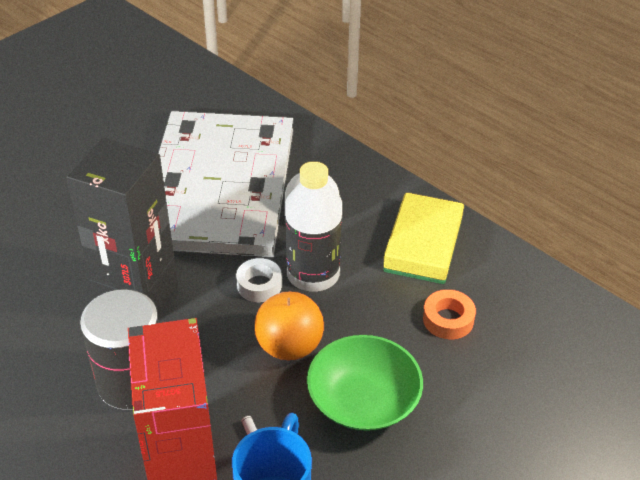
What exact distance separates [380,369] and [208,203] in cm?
31.7

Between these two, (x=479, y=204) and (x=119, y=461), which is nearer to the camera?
(x=119, y=461)

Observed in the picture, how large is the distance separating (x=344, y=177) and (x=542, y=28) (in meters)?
1.919

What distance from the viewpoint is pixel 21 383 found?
3.372 feet

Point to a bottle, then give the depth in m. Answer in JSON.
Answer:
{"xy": [313, 230], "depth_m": 1.054}

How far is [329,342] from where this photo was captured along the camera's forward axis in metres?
1.071

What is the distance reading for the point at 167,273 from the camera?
3.582 feet

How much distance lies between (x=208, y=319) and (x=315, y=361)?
0.150 metres

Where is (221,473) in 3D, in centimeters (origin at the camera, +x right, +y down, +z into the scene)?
(-9.6, 22.9, 95.4)

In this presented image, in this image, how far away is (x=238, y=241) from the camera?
1153 mm

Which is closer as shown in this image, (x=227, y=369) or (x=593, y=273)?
(x=227, y=369)

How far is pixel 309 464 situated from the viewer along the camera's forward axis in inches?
34.08

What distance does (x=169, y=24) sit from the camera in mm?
2975

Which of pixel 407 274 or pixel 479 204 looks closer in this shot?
pixel 407 274

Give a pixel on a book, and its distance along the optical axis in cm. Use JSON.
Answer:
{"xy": [225, 181], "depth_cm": 122.8}

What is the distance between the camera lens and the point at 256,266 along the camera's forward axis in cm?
112.9

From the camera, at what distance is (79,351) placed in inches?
41.68

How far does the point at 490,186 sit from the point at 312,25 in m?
0.860

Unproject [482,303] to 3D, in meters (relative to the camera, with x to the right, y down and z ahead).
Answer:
(0.186, 0.073, 1.113)
